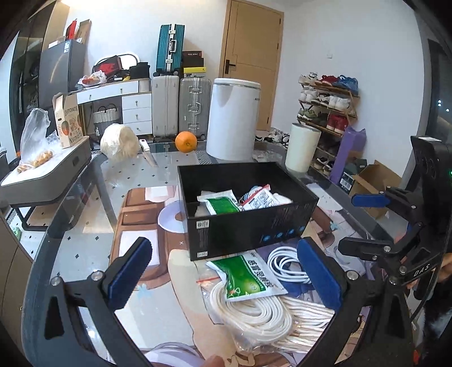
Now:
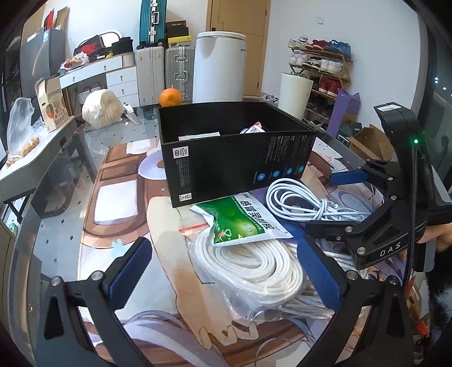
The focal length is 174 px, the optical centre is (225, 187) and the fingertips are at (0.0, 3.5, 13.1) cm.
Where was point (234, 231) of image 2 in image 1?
[242, 289]
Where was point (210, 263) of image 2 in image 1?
[221, 309]
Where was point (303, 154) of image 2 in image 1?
[304, 217]
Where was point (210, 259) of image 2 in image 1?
[222, 306]
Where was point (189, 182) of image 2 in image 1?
[207, 244]
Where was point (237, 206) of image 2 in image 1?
[245, 265]
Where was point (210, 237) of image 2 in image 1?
[224, 292]
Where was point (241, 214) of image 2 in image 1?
[248, 273]
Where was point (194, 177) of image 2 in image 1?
[211, 240]
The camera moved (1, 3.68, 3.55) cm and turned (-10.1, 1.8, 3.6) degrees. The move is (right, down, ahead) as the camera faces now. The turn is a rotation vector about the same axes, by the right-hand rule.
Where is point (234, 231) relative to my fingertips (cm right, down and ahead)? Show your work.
Match in image 1: (242, 289)
Lens distortion: too large to triangulate
Depth ≈ 12.3 cm
Right of the camera = (x - centre x) * depth / focal length = (234 - 225) * 12.3 / 174 = 0.6 cm
Down from the camera = (y - centre y) * depth / focal length = (231 - 187) * 12.3 / 174 = 3.1 cm
Offset = (right, down, depth) - fingertips = (0.6, 3.1, 12.3) - (0.0, 3.5, 13.1) = (0.6, -0.4, -0.8) cm
Between the fingers? yes
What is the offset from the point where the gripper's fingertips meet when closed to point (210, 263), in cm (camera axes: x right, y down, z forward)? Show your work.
Match in image 1: (221, 309)
Lens distortion: too large to triangulate
Depth ≈ 11.3 cm
Right of the camera ≈ -1.1 cm
Down from the camera ≈ 5.3 cm
Offset = (right, down, depth) - fingertips = (-1.1, 5.3, 11.3) - (0.0, 3.5, 13.1) = (-1.1, 1.8, -1.8) cm
Between the fingers? maybe
